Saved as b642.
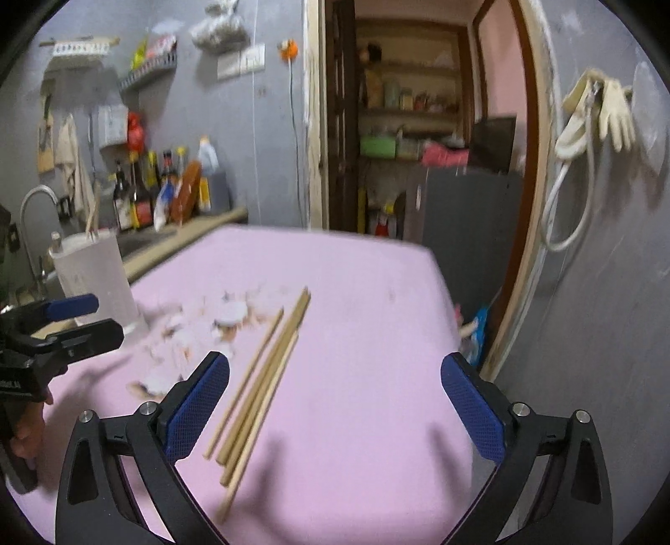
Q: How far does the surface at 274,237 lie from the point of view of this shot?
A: Depth: 49.6cm.
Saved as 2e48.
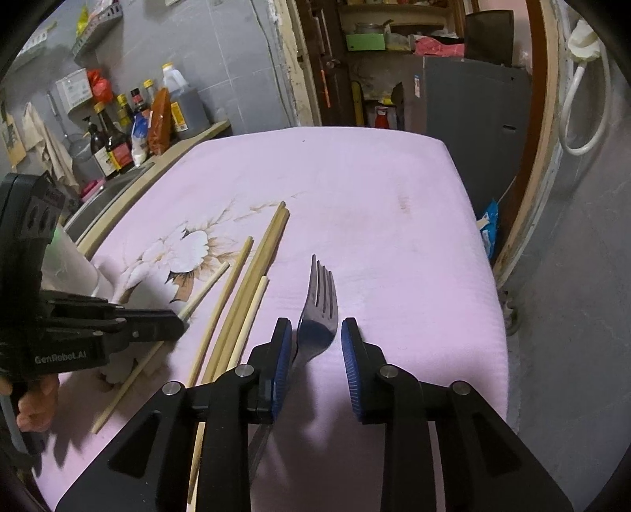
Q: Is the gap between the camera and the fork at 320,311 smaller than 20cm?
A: yep
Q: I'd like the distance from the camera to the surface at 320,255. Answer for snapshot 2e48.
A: Around 17.4cm.
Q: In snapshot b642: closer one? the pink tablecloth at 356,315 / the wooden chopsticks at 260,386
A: Should be the wooden chopsticks.
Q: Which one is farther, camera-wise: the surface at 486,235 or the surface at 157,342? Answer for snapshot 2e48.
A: Farther: the surface at 486,235
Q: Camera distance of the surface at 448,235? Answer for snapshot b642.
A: It's 102.7cm away.
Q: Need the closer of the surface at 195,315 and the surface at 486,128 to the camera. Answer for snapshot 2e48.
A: The closer one is the surface at 195,315.
